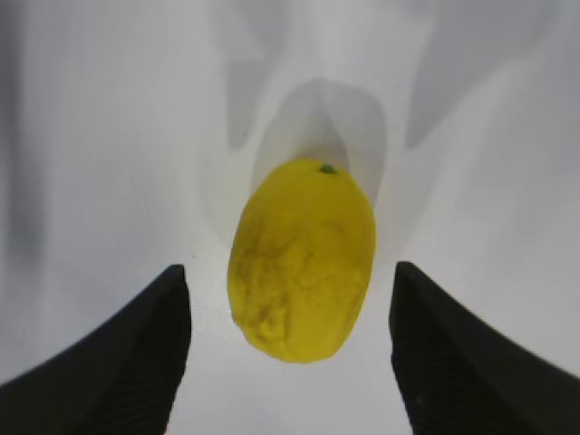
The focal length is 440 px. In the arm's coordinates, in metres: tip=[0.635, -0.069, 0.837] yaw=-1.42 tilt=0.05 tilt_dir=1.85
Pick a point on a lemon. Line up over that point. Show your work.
Lemon: pixel (304, 264)
Where the gripper would land: (288, 277)
Gap right in the picture ≈ 0.004 m
Gap up in the picture ≈ 0.004 m
Picture right, in the arm's axes = (cos(yaw), sin(yaw)) = (cos(-1.42), sin(-1.42)) = (0.150, -0.989)
Picture up, in the arm's axes = (-sin(yaw), cos(yaw)) = (0.989, 0.150)
Move = gap right · picture right + gap up · picture up = 0.004 · (0.150, -0.989) + 0.004 · (0.989, 0.150) = (0.005, -0.003) m
Target = tip + move = (0.635, -0.069) + (0.005, -0.003) = (0.640, -0.072) m
Length of the move = √(0.005² + (-0.003)²) = 0.006 m
Lined up before moving (within 0.02 m)? 0.006 < 0.02, so yes
